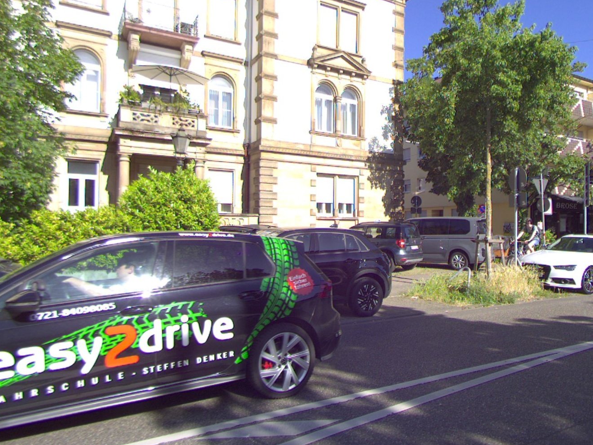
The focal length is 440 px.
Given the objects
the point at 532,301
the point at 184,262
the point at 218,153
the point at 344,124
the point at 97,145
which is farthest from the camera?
the point at 344,124

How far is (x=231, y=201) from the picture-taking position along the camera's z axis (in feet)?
64.3

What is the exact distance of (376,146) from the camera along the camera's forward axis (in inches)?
834

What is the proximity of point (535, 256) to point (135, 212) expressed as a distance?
992 centimetres

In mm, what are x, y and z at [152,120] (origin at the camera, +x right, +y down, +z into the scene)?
(-5219, -3585, 16532)

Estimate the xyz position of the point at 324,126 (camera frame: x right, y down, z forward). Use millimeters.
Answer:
(1319, -4319, 20597)

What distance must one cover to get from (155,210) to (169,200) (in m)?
0.51

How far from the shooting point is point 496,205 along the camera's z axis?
30265 mm

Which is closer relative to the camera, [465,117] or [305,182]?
[465,117]

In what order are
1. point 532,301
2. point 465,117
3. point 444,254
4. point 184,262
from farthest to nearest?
point 444,254
point 465,117
point 532,301
point 184,262

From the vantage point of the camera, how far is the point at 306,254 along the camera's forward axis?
4322mm

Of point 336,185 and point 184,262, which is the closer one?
point 184,262

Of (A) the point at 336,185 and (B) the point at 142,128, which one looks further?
(A) the point at 336,185

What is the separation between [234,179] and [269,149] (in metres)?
2.18

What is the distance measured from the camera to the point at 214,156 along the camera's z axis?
63.0ft

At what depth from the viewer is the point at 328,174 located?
2025cm

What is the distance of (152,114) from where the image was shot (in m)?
16.6

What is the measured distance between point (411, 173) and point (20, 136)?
1259 inches

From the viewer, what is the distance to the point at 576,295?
30.6 ft

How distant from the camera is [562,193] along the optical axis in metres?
26.4

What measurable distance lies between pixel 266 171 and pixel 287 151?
1.31 metres

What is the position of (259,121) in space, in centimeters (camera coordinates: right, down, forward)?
(-152, -405, 1849)

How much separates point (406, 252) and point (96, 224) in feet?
30.5
